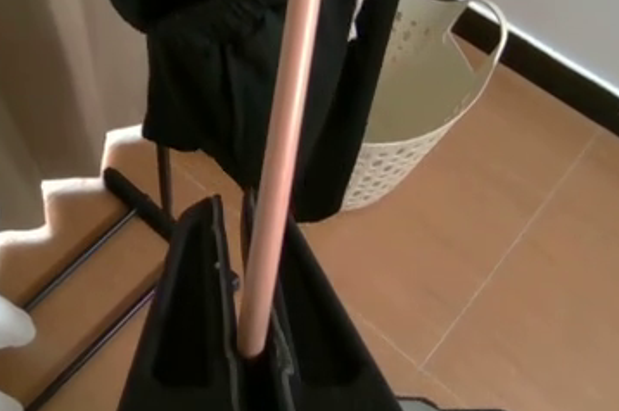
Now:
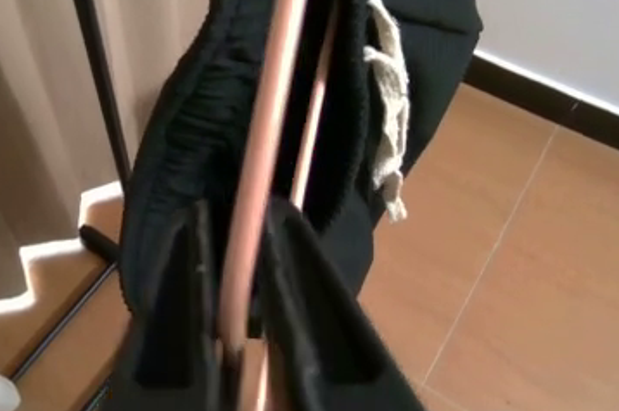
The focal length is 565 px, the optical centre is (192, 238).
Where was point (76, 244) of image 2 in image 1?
[98, 184]
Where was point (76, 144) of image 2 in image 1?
[112, 85]
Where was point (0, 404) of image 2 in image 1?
[17, 336]
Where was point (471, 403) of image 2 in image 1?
[467, 393]
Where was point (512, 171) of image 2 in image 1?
[545, 168]
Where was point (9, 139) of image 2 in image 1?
[48, 73]
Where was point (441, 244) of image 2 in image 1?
[461, 232]
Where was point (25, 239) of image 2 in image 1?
[48, 173]
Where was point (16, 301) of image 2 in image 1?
[34, 233]
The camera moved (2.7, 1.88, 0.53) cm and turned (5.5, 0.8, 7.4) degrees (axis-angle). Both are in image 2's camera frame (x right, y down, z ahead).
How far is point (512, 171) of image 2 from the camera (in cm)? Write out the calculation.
Same point in image 1: (545, 168)
Lens distortion: small
With the camera's turn undone = (545, 168) rotated by (-5.5, -0.8, -7.4) degrees = (522, 179)
Disparity in x = 522 - 512 = 10 px
Pixels from centre = 522 - 192 = 330 px
Depth = (focal length · move right - pixels from centre · move ahead) / disparity = (565 · 2.7 - 330 · 0.53) / 10 = (1525.5 - 174.9) / 10 = 1350.6 / 10 = 135.1 cm
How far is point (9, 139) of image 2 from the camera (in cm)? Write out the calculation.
Same point in image 1: (48, 73)
Lens distortion: small
With the camera's turn undone = (48, 73) rotated by (-5.5, -0.8, -7.4) degrees = (26, 150)
Disparity in x = 26 - 9 = 17 px
Pixels from centre = 26 - 192 = -166 px
Depth = (focal length · move right - pixels from centre · move ahead) / disparity = (565 · 2.7 - (-166) · 0.53) / 17 = (1525.5 - (-87.98)) / 17 = 1613.48 / 17 = 94.9 cm
